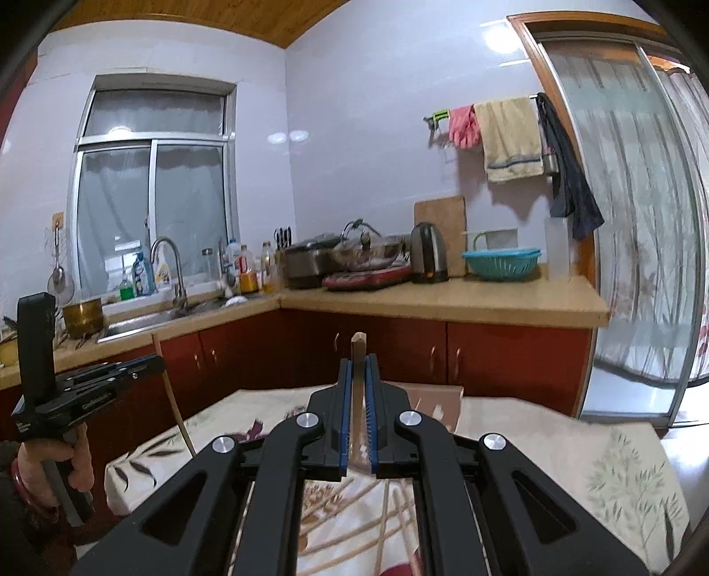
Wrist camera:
[INFO] pixel (285,224) camera range: 176 centimetres
[INFO] pixel (583,345) camera range: 43 centimetres
[INFO] lens-to-pixel (469,310) distance: 59 centimetres
